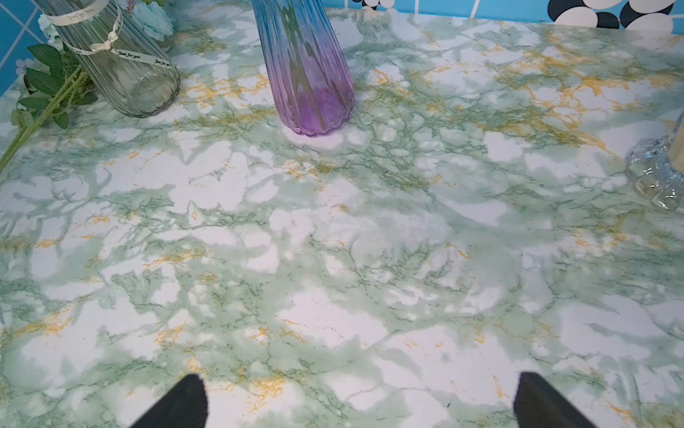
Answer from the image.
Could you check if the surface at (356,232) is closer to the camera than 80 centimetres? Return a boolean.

true

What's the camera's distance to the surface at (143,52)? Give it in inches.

18.4 inches

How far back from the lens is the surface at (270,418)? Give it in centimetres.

32.9 centimetres

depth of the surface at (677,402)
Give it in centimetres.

29.7 centimetres

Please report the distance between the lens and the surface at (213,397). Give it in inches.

13.5 inches

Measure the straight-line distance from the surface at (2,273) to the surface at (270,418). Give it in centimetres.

36.6 centimetres

